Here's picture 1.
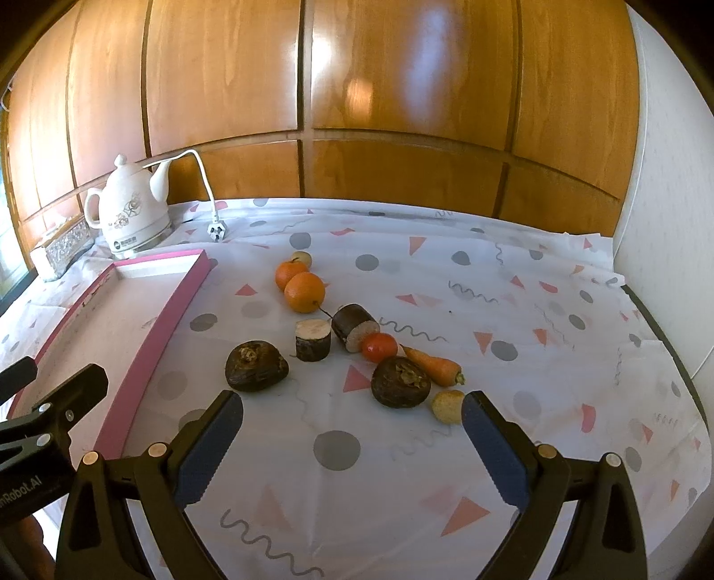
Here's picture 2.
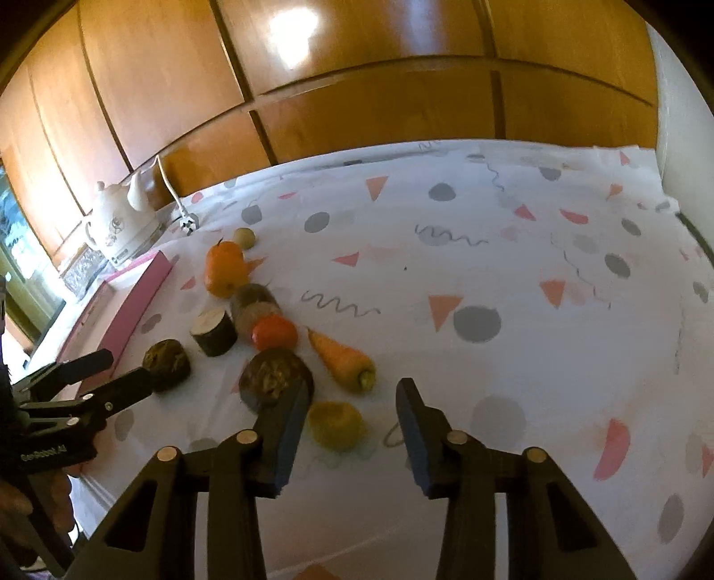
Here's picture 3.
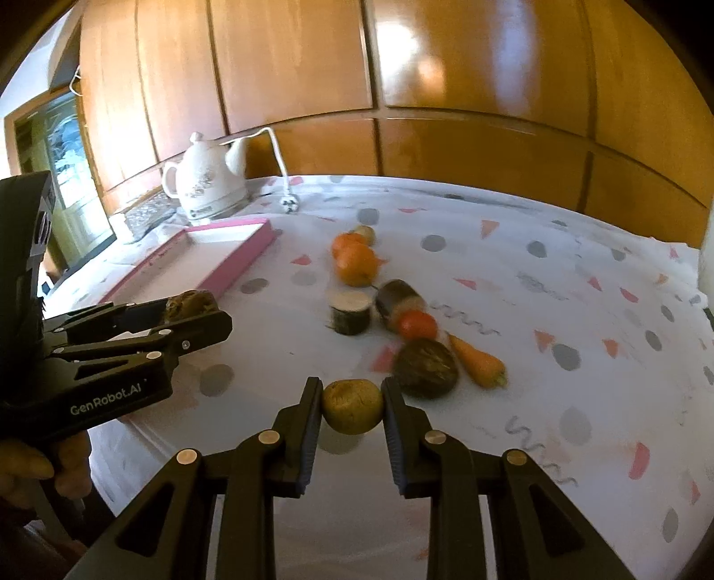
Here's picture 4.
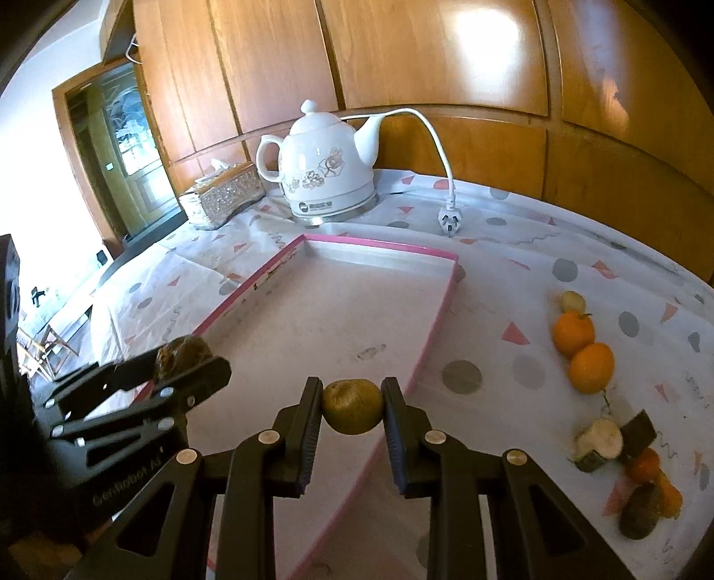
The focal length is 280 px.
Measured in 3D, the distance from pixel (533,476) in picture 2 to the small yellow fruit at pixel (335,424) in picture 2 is 8.7 centimetres.
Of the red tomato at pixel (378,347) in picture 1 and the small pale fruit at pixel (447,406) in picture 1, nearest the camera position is the small pale fruit.
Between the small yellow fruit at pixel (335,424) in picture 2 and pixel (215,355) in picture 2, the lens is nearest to the small yellow fruit at pixel (335,424) in picture 2.
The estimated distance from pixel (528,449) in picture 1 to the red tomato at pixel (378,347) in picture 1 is 16.0 centimetres.
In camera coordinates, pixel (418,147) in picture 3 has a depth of 41.3 centimetres.
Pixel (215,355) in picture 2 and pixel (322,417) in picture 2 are 11.2 centimetres apart.
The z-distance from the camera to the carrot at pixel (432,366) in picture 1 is 21.4 centimetres.
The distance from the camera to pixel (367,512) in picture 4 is 12.7 centimetres.
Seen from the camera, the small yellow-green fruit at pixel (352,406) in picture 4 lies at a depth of 10.0 centimetres.
